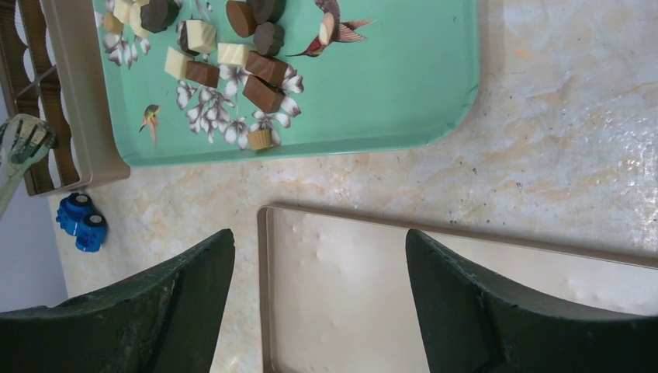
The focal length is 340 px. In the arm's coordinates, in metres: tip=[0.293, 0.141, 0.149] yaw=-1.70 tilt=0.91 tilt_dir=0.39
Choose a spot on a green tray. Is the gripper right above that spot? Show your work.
Green tray: at (380, 95)
Going straight down, the gripper lands at: (415, 199)
Offset right in the picture ≈ -0.027 m
Offset up in the picture ≈ 0.080 m
Picture right, in the arm's axes = (cos(yaw), sin(yaw)) = (cos(-1.70), sin(-1.70)) = (-0.129, -0.992)
Picture up, in the arm's axes = (-sin(yaw), cos(yaw)) = (0.992, -0.129)
Move = offset right × picture right + offset up × picture up = -0.027 × (-0.129, -0.992) + 0.080 × (0.992, -0.129) = (0.083, 0.016) m
Target = tip + move = (0.293, 0.141) + (0.083, 0.016) = (0.376, 0.157) m
Distance to move = √(0.083² + 0.016²) = 0.085 m
Lined up (within 0.02 m)? 0.085 ≥ 0.02, so no
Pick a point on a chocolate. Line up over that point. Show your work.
Chocolate: at (268, 36)
Going straight down, the gripper lands at: (415, 199)
Offset right in the picture ≈ -0.122 m
Offset up in the picture ≈ 0.133 m
Picture right, in the arm's axes = (cos(yaw), sin(yaw)) = (cos(-1.70), sin(-1.70)) = (-0.129, -0.992)
Picture up, in the arm's axes = (-sin(yaw), cos(yaw)) = (0.992, -0.129)
Move = offset right × picture right + offset up × picture up = -0.122 × (-0.129, -0.992) + 0.133 × (0.992, -0.129) = (0.148, 0.104) m
Target = tip + move = (0.293, 0.141) + (0.148, 0.104) = (0.441, 0.245) m
Distance to move = √(0.148² + 0.104²) = 0.181 m
Lined up before the move (within 0.02 m)? 0.181 ≥ 0.02, so no
